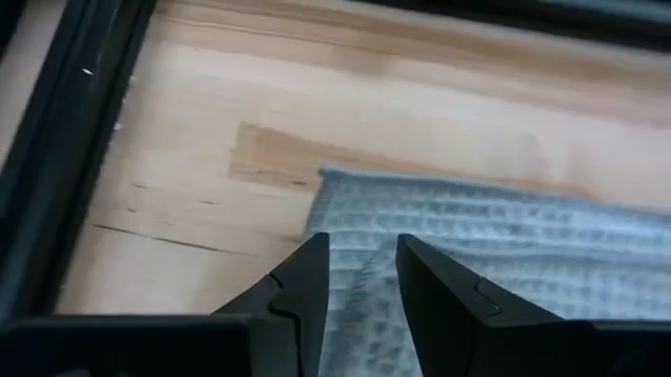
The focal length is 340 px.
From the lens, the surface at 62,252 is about 0.125 meters away.
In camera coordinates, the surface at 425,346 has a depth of 0.082 meters.
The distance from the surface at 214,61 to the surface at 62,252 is 0.098 meters.
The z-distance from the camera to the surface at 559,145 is 0.151 meters.
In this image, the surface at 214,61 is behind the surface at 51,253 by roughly 0.031 meters.
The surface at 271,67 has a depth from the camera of 0.153 meters.
